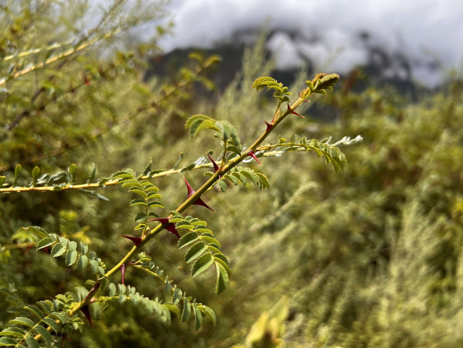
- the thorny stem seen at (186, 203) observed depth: 189 millimetres
